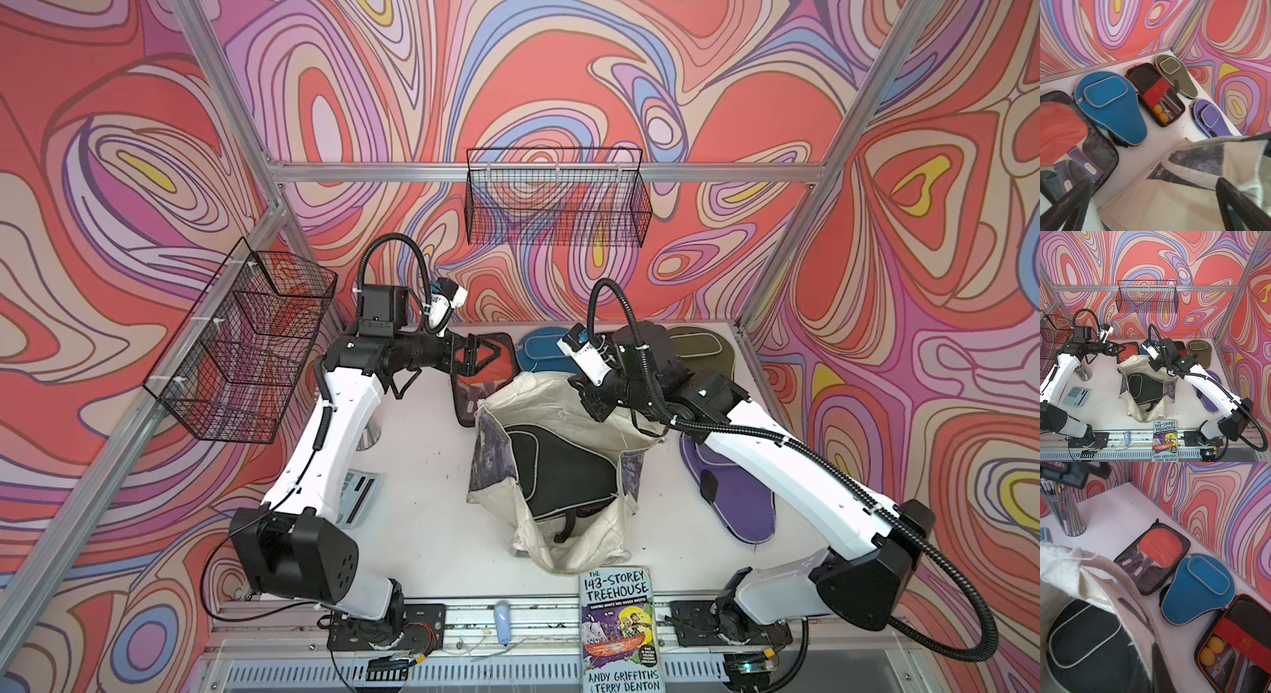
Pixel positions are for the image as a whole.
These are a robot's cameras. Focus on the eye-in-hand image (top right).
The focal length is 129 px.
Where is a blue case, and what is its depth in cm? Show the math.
Position in the image: (1110, 106)
Endpoints: (1086, 75), (1145, 137)
Apparent size = √((1145 - 1086)² + (137 - 75)²) = 86 px
Physical size ≈ 28.6 cm
Distance from the camera = focal length · physical size / apparent size = 129 · 28.6 / 86 = 42.9 cm
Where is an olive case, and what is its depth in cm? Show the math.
Position in the image: (1176, 76)
Endpoints: (1160, 54), (1196, 97)
Apparent size = √((1196 - 1160)² + (97 - 54)²) = 56 px
Physical size ≈ 29.3 cm
Distance from the camera = focal length · physical size / apparent size = 129 · 29.3 / 56 = 67.5 cm
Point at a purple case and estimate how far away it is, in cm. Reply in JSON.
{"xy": [1210, 119], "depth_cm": 61.6}
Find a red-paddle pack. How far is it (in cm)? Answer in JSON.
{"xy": [1050, 140], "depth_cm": 32.4}
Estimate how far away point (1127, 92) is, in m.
0.482
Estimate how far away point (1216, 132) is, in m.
0.602
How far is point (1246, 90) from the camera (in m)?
0.678
